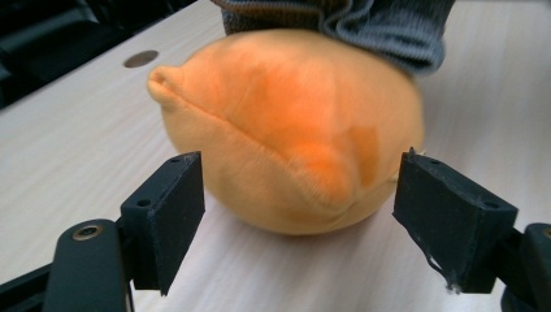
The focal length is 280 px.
Prompt: Which one is closer to the lens, the surface at (322, 43) or the surface at (429, 167), in this image? Reply in plain English.
Response: The nearer one is the surface at (429, 167).

Prompt: Estimate depth: the surface at (187, 260). Reply in plain English.
Response: 17.0 cm or so.

Prompt: Is it more than 8 cm from the camera to the surface at (380, 94)? Reply YES or NO.
Response: YES

